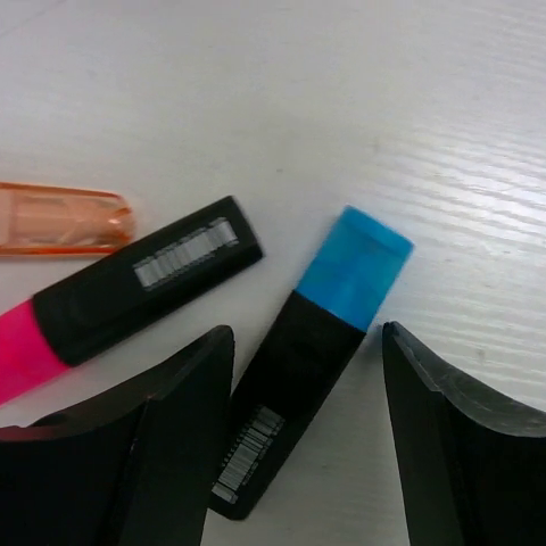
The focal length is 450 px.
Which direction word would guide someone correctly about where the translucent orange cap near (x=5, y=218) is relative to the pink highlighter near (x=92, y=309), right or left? Left.
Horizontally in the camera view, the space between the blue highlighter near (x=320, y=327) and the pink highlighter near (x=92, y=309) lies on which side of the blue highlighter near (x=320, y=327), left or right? Left.
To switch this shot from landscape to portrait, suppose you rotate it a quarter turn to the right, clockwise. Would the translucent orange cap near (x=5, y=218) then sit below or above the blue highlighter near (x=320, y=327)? Above.
